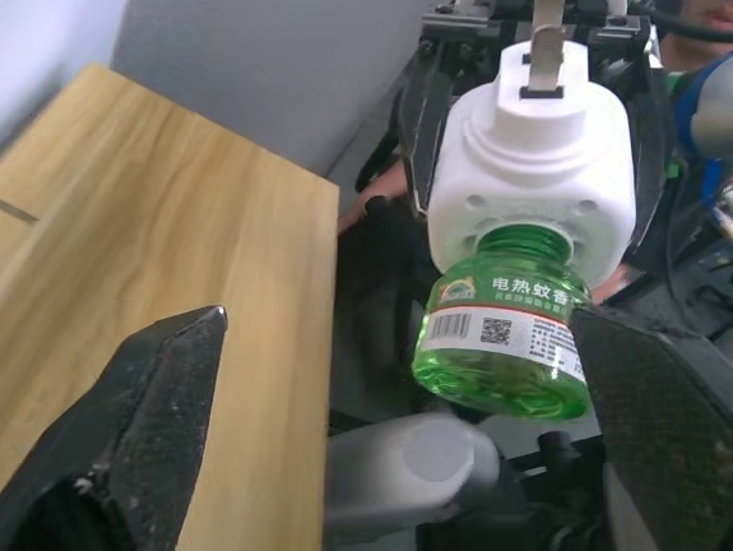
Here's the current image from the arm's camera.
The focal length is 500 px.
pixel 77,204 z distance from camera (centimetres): 38.3
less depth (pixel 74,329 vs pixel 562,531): pixel 74,329
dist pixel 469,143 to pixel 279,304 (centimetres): 32.3
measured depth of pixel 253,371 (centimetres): 37.0
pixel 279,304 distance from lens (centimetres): 42.4
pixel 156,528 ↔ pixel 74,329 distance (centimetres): 30.3
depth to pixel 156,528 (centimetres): 6.5
